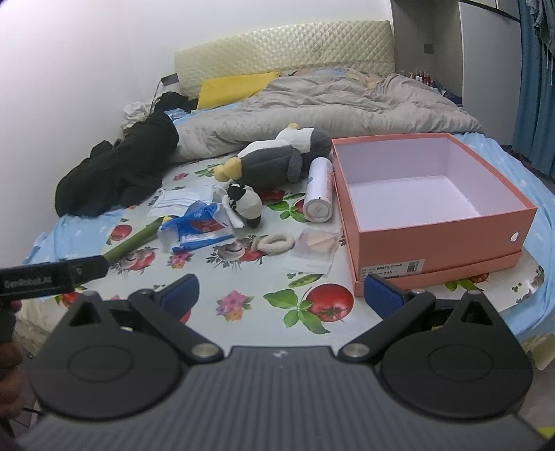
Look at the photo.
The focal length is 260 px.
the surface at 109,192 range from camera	70 centimeters.
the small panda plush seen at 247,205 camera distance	50 centimeters.
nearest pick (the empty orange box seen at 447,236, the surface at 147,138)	The empty orange box seen at 447,236.
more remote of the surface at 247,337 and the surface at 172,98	The surface at 172,98.
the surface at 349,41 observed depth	165 centimeters.
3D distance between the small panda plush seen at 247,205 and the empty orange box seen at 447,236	36 centimeters.
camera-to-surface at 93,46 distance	124 centimeters.
